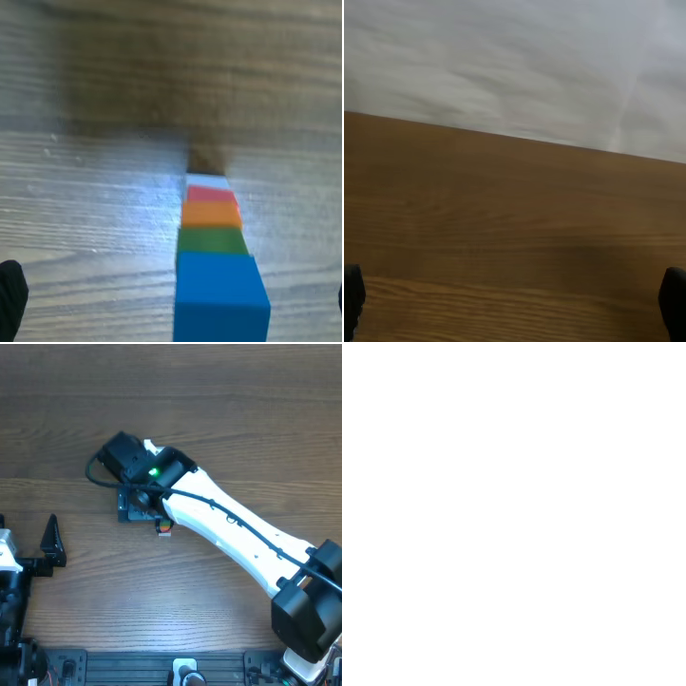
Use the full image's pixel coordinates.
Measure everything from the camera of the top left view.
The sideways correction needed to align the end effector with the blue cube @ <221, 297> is 0.4 in to the right.
